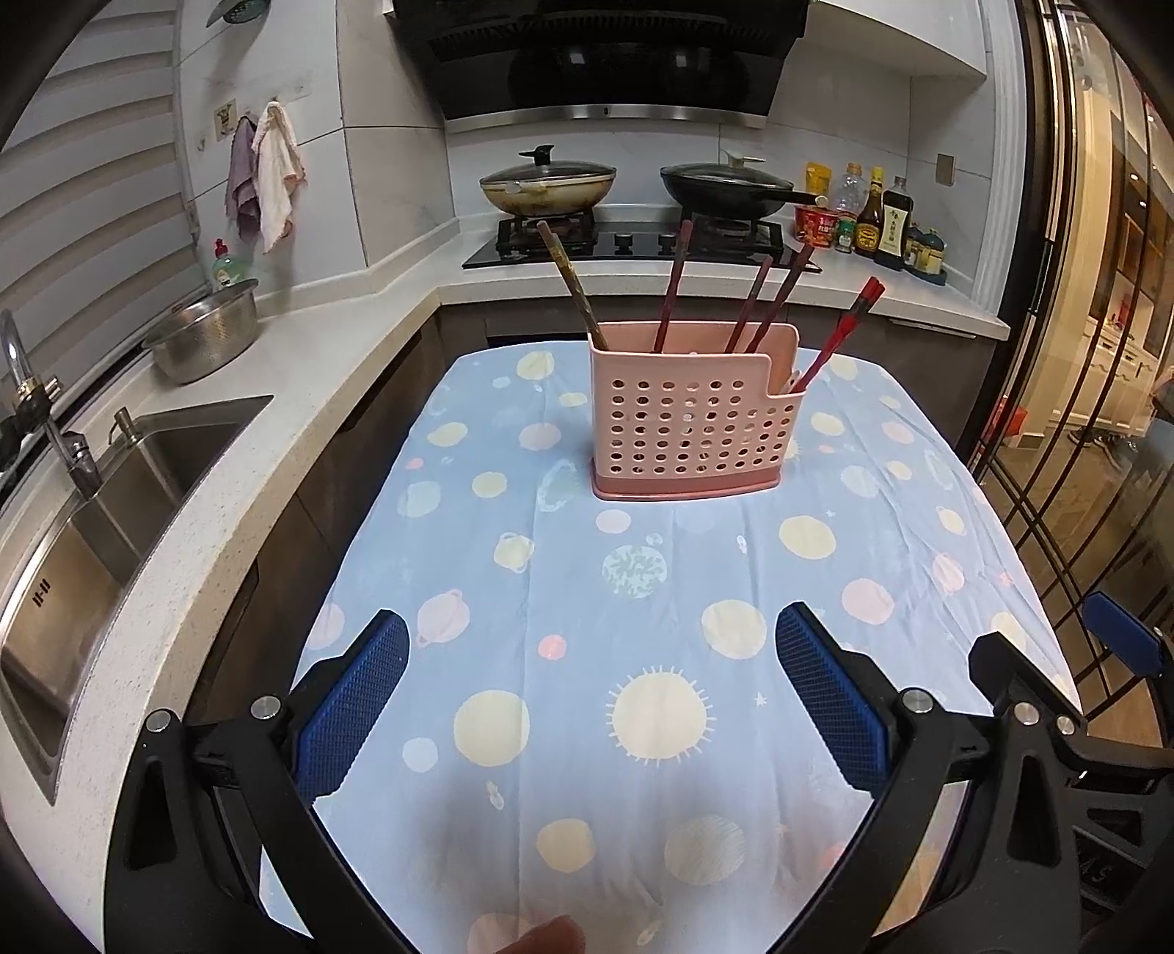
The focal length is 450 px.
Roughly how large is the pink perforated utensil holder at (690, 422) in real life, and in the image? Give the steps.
Real span ≈ 15.8 cm
Edges: (696, 321), (698, 497)
Apparent span = sqrt((698 - 696)^2 + (497 - 321)^2) = 176 px
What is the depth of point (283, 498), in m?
0.378
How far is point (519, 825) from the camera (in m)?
0.205
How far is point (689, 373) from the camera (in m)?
0.321
